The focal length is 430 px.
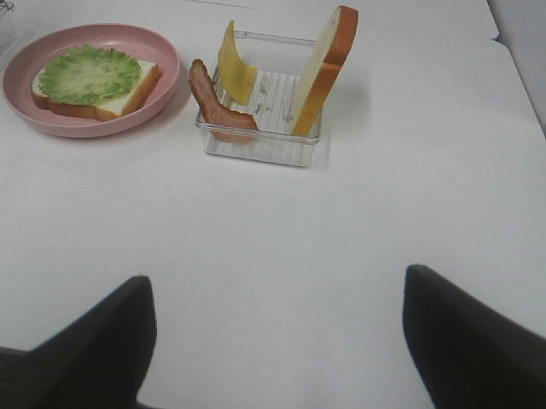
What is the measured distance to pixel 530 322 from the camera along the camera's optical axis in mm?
372

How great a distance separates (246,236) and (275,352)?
113mm

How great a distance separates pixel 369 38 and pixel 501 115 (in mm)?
222

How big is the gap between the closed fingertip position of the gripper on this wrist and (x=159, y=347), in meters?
0.257

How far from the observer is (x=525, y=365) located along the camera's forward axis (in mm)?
70

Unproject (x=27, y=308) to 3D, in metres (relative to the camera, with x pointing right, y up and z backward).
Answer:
(-0.203, -0.098, -0.357)

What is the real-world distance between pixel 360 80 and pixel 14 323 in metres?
0.478

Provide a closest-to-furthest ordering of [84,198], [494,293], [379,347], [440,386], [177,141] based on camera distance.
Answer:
[440,386]
[379,347]
[494,293]
[84,198]
[177,141]

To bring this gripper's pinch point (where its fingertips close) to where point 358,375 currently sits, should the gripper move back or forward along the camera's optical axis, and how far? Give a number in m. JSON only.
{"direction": "forward", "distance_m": 0.215}

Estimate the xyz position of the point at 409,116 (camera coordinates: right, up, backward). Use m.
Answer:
(0.171, 0.092, -0.540)

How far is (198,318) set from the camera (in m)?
0.358

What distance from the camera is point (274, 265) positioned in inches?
15.48

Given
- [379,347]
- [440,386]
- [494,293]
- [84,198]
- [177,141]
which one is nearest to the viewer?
[440,386]

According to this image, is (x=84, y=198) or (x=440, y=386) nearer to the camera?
(x=440, y=386)

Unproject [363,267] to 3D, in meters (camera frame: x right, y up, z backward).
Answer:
(0.083, -0.073, -0.397)

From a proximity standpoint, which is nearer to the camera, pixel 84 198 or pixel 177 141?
pixel 84 198

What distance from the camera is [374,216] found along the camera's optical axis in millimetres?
436

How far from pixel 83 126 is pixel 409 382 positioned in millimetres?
396

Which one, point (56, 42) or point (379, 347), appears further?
point (56, 42)

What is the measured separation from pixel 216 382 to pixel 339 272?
14.2cm

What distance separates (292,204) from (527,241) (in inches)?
9.27

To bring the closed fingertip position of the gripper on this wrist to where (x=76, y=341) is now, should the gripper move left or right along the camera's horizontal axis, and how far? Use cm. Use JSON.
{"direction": "left", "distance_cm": 3.8}

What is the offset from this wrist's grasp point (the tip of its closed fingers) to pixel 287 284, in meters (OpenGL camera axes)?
(0.013, -0.054, -0.262)

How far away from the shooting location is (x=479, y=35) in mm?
672

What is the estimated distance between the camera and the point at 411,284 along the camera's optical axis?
113mm

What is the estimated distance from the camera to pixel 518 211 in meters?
0.450

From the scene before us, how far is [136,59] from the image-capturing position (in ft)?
1.882
